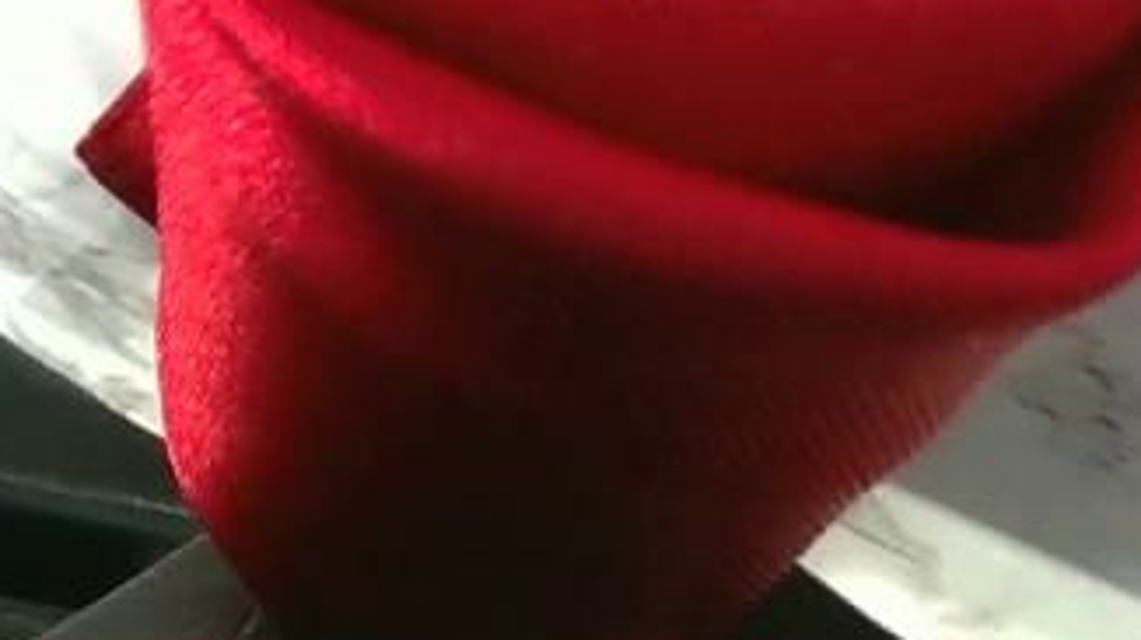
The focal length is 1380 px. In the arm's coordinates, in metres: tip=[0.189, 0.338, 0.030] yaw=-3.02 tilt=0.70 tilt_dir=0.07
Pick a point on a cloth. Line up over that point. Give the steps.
Cloth: pixel (680, 33)
Spot straight below the gripper: (603, 329)
Error right in the picture ≈ 0.036 m
Error up in the picture ≈ 0.088 m
Picture right, in the arm's axes = (cos(yaw), sin(yaw)) = (cos(-3.02), sin(-3.02)) = (-0.993, -0.121)
Picture up, in the arm's axes = (-sin(yaw), cos(yaw)) = (0.121, -0.993)
Move = error right * picture right + error up * picture up = 0.036 * (-0.993, -0.121) + 0.088 * (0.121, -0.993) = (-0.025, -0.092) m
New position = tip + move = (0.189, 0.338) + (-0.025, -0.092) = (0.164, 0.246) m
Distance to move = sqrt((-0.025)^2 + (-0.092)^2) = 0.095 m
Lined up before moving (within 0.02 m)? 0.095 >= 0.02, so no
